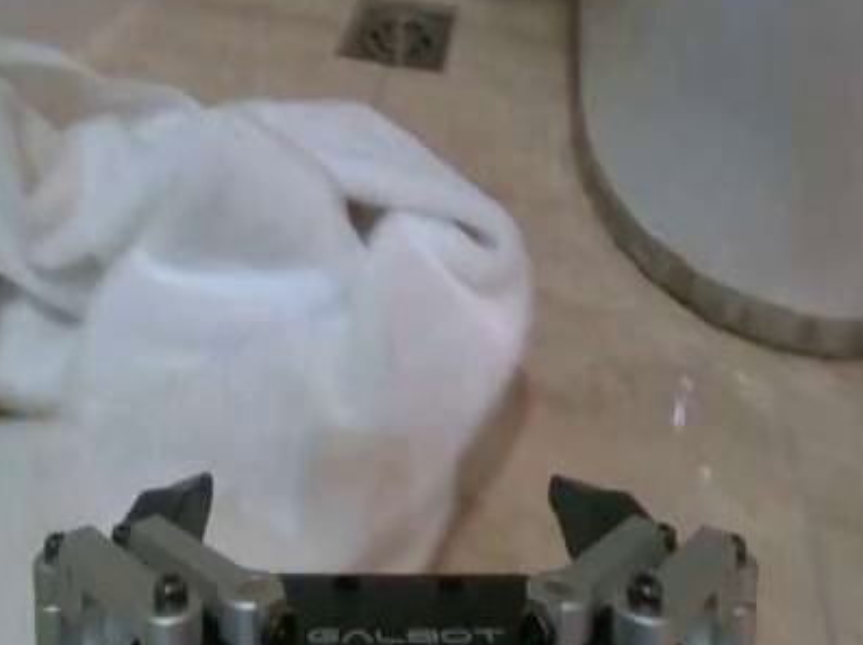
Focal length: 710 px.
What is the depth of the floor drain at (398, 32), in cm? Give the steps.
Real size ≈ 10.4 cm
Endpoints: (347, 25), (451, 40)
Apparent size = √((451 - 347)² + (40 - 25)²) = 105 px
Distance from the camera = focal length · real size / apparent size = 710 · 10.4 / 105 = 70.3 cm
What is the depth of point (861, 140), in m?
0.394
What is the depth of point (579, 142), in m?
0.591
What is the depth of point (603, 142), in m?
0.501
